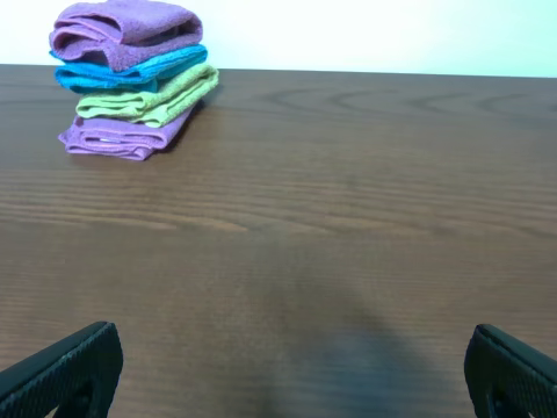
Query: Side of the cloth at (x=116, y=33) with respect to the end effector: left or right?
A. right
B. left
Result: B. left
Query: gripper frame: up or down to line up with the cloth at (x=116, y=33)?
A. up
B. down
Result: A. up
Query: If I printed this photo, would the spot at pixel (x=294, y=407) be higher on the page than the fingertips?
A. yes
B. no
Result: B. no
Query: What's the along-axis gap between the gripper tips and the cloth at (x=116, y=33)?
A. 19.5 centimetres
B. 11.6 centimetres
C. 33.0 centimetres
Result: C. 33.0 centimetres
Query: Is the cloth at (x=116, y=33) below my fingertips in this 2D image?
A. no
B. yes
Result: A. no
